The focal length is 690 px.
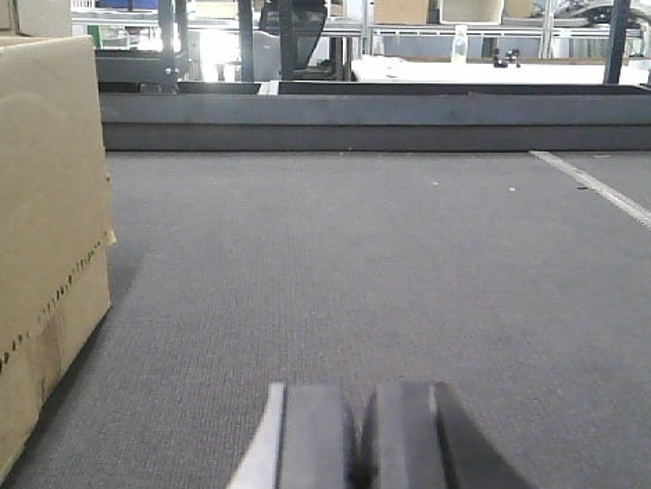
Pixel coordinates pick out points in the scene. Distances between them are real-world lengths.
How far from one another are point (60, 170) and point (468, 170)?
61.0cm

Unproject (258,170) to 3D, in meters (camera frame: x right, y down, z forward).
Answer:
(-0.086, -0.096, 0.890)

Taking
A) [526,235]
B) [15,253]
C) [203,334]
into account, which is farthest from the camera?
[526,235]

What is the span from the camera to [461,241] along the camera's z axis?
0.644 meters

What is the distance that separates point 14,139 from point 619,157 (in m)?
0.835

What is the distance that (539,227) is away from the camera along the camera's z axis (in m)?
0.681

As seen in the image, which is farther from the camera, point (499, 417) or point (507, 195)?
point (507, 195)

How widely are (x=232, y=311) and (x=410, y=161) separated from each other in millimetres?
496

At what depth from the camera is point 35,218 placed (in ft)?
1.176

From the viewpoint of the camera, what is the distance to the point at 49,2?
1.010 meters

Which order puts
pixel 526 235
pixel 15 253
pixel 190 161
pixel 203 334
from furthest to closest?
pixel 190 161, pixel 526 235, pixel 203 334, pixel 15 253

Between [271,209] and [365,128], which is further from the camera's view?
[365,128]

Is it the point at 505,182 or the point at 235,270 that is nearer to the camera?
the point at 235,270

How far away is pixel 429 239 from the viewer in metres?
0.649

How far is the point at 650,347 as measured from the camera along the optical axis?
45.0 centimetres

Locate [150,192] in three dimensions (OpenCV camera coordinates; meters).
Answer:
(-0.199, -0.059, 0.791)

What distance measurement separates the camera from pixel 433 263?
1.944 ft

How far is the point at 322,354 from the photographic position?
0.444 m

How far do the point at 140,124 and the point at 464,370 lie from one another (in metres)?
0.664

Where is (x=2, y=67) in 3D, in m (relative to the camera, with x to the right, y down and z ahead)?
(-0.148, -0.081, 0.321)

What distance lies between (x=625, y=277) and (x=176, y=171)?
55.6cm

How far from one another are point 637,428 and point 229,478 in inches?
8.63

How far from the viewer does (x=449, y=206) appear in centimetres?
74.7
